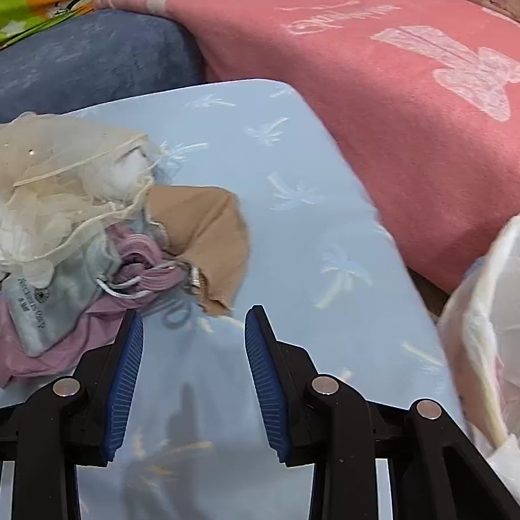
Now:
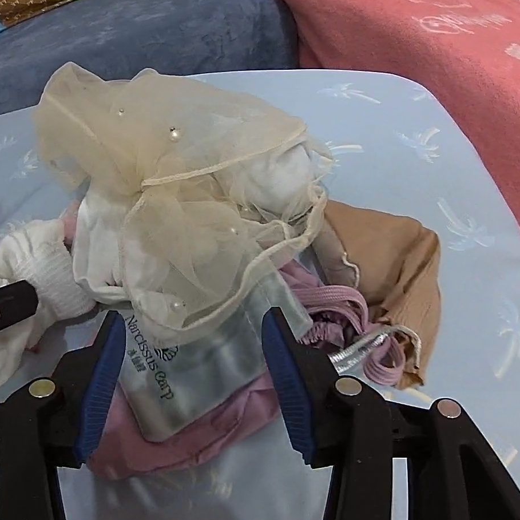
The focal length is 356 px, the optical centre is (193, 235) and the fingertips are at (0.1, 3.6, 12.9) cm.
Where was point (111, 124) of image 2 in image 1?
out of view
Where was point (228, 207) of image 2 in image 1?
[77, 197]
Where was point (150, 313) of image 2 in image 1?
[27, 271]
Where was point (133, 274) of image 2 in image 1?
[19, 248]
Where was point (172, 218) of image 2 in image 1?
[30, 204]
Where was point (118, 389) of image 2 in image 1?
[9, 322]
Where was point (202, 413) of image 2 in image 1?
[62, 335]
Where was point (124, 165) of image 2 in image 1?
[1, 176]
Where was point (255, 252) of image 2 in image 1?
[83, 221]
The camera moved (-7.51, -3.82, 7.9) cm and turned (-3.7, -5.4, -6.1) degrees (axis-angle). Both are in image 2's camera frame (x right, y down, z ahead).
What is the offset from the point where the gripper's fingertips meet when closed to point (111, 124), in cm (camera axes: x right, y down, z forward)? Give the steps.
Match in image 1: out of view, so can't triangulate
Depth by eye ~ 13.7 cm
Right of the camera ~ -3.3 cm
Down from the camera ~ -4.5 cm
From the fingertips = (right, down, depth) - fingertips = (-3.3, -4.5, 13.7) - (0.1, 3.6, 12.9) = (-3.4, -8.1, 0.8) cm
Between the fingers? no
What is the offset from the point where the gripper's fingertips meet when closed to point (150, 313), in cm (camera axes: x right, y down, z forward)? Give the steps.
Match in image 1: (27, 271)
Lens distortion: too large to triangulate
Depth by eye ~ 13.4 cm
Right of the camera = (x - centre x) * depth / focal length = (150 - 193) * 13.4 / 356 = -1.6 cm
Down from the camera = (y - centre y) * depth / focal length = (313 - 235) * 13.4 / 356 = 2.9 cm
From the fingertips = (right, down, depth) - fingertips = (-1.6, 2.9, 13.4) - (0.1, 3.6, 12.9) = (-1.7, -0.7, 0.5) cm
Between the fingers? maybe
